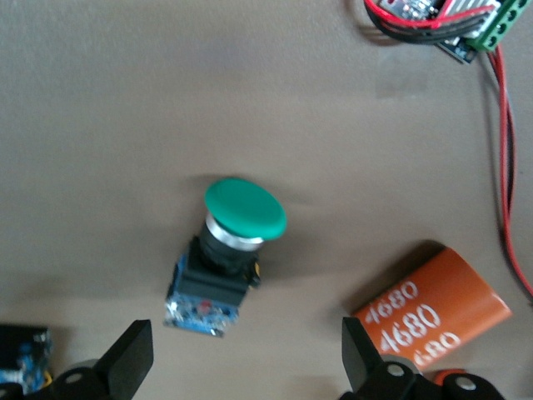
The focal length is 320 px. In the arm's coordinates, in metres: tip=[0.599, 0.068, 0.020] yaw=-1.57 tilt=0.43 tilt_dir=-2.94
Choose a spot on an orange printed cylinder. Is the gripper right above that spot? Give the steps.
Orange printed cylinder: at (430, 307)
Spot straight below the gripper: (246, 283)
Offset right in the image ~ 0.097 m
Offset up in the image ~ 0.002 m
Image right, in the arm's axes = (cos(yaw), sin(yaw)) = (cos(-1.57), sin(-1.57)) = (0.001, -1.000)
Image up, in the arm's axes = (-sin(yaw), cos(yaw)) = (1.000, 0.001)
Move = offset right * image right + offset up * image up = 0.097 * (0.001, -1.000) + 0.002 * (1.000, 0.001) = (0.002, -0.097) m
Target = tip + move = (0.599, 0.068) + (0.002, -0.097) = (0.601, -0.029) m
Distance to move = sqrt(0.002**2 + (-0.097)**2) = 0.097 m
Lined up (within 0.02 m)? 0.097 >= 0.02, so no
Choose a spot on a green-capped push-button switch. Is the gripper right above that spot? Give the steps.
Green-capped push-button switch: at (223, 264)
Spot straight below the gripper: (246, 283)
Offset right in the image ~ -0.009 m
Offset up in the image ~ 0.037 m
Image right, in the arm's axes = (cos(yaw), sin(yaw)) = (cos(-1.57), sin(-1.57)) = (0.001, -1.000)
Image up, in the arm's axes = (-sin(yaw), cos(yaw)) = (1.000, 0.001)
Move = offset right * image right + offset up * image up = -0.009 * (0.001, -1.000) + 0.037 * (1.000, 0.001) = (0.037, 0.009) m
Target = tip + move = (0.599, 0.068) + (0.037, 0.009) = (0.636, 0.077) m
Distance to move = sqrt(0.037**2 + 0.009**2) = 0.038 m
Lined up (within 0.02 m)? 0.038 >= 0.02, so no
